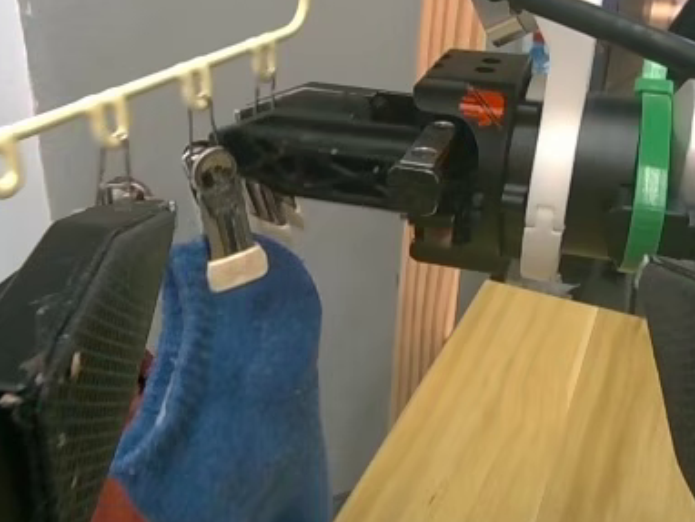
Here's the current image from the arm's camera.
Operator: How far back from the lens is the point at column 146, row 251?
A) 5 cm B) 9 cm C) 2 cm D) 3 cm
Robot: B)
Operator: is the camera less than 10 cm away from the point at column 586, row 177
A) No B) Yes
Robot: A)
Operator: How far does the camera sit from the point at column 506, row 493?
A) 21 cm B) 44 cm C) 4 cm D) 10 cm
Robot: B)
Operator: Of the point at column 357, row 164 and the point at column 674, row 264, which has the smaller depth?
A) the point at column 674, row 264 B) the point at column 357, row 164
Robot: A)
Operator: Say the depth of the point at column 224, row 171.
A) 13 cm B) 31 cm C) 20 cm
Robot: C)
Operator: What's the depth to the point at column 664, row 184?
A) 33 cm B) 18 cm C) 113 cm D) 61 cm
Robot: B)
